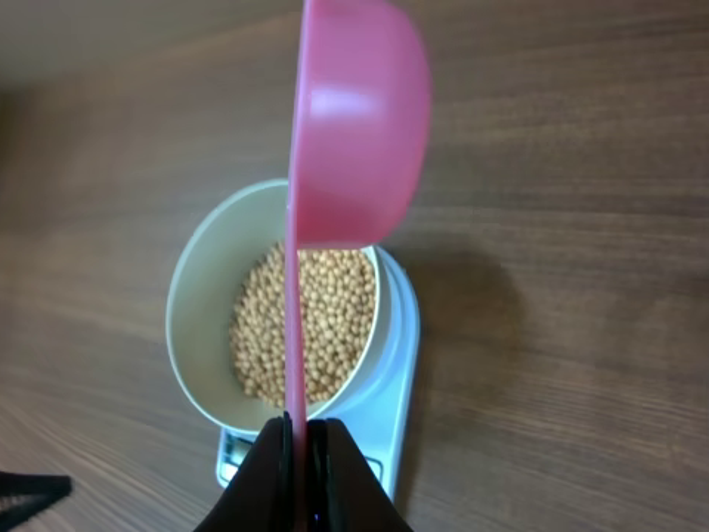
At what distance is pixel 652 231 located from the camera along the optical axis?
1.038 feet

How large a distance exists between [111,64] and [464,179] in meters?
0.571

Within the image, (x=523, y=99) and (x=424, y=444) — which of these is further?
(x=523, y=99)

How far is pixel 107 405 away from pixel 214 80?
0.386 m

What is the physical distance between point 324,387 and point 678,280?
0.228 meters

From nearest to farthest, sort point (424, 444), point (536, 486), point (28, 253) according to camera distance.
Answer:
1. point (536, 486)
2. point (424, 444)
3. point (28, 253)

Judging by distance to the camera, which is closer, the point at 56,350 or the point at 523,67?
the point at 523,67

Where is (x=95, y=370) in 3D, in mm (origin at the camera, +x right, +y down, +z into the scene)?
(-292, 117, 511)

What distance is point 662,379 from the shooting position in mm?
294

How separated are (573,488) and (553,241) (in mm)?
155

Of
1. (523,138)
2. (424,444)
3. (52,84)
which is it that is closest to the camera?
(424,444)

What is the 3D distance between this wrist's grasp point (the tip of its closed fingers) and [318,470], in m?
0.015

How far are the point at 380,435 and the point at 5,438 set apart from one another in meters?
0.515

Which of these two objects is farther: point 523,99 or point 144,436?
point 144,436

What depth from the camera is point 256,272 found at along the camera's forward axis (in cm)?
37.1

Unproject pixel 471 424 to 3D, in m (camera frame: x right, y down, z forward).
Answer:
(0.078, 0.107, 0.331)

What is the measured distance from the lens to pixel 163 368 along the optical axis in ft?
1.528

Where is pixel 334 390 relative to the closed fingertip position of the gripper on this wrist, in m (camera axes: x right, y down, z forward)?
(-0.005, 0.051, 0.235)

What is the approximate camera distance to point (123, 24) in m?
0.583

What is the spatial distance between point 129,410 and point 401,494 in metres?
0.296

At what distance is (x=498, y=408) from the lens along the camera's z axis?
1.072 feet

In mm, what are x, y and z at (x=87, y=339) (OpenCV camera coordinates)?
(-312, 86, 531)

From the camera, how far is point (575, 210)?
0.339 m

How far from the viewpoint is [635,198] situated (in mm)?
325

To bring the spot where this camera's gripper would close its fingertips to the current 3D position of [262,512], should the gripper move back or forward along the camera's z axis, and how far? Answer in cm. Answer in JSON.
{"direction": "back", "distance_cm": 3.6}

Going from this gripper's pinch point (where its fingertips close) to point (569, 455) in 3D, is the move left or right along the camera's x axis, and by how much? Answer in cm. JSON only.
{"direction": "right", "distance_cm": 13.9}

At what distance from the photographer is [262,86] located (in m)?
0.508
